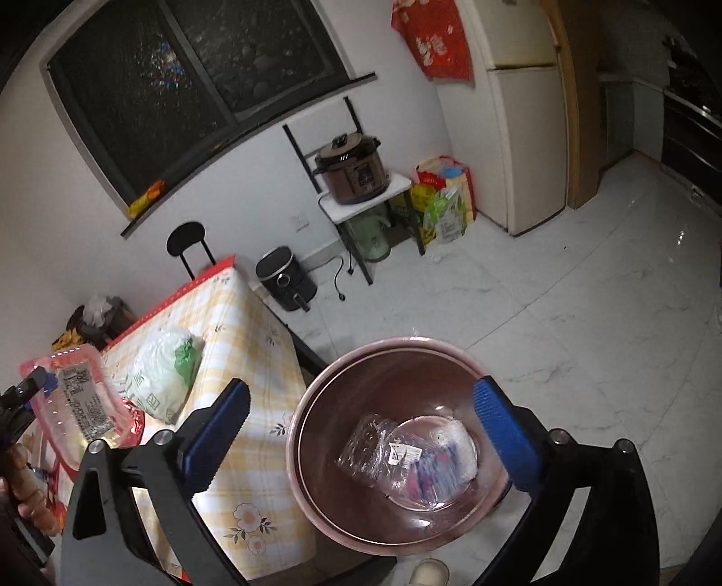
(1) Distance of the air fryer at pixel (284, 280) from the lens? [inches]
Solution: Approximately 54.6 in
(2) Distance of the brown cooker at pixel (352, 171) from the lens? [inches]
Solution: Approximately 40.2 in
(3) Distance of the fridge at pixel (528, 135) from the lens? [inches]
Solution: Approximately 34.7 in
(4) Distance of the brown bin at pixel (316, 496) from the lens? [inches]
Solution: Approximately 10.5 in
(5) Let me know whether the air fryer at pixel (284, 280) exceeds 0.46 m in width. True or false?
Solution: False
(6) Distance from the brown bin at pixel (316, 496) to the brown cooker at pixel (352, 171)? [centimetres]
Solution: Approximately 105.9 cm
